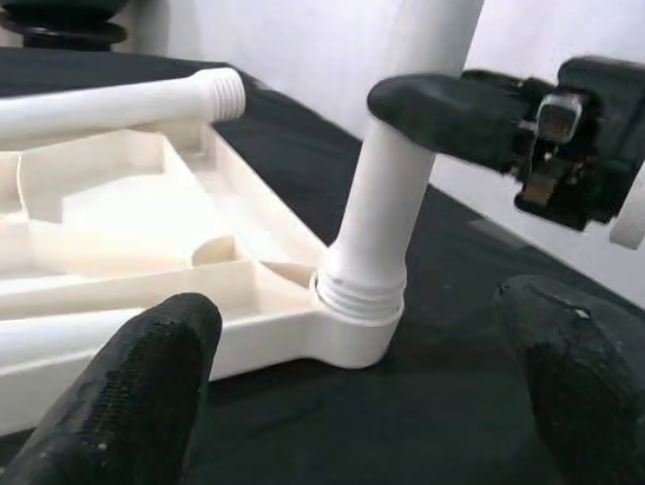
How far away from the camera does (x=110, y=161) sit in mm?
388

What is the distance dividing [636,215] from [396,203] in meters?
0.102

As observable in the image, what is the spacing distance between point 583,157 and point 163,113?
332 millimetres

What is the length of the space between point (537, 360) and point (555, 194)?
0.120 meters

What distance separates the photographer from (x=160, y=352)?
7.5 centimetres

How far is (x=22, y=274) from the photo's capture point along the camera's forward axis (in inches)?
10.54

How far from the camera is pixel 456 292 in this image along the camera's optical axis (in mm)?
375

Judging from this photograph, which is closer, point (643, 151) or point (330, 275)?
point (643, 151)

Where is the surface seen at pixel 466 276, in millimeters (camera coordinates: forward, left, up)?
(408, -124, -30)

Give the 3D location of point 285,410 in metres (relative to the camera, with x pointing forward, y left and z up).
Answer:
(0.236, 0.018, -0.083)

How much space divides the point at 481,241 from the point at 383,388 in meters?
0.272

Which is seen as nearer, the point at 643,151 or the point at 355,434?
the point at 643,151

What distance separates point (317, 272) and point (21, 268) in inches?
6.52

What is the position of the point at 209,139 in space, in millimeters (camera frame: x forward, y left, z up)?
(457, 107, 97)

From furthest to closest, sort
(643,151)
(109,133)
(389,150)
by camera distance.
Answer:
(109,133), (389,150), (643,151)

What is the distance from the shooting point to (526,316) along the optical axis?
0.085 m

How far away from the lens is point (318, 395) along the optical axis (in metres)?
0.247

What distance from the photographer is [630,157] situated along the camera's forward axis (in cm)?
16.2

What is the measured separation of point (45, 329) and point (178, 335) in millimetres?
146

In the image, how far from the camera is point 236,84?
0.418m

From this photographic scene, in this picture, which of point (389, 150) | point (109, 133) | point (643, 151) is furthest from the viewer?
point (109, 133)

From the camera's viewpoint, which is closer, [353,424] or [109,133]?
[353,424]

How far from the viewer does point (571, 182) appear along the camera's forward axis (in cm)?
17.6
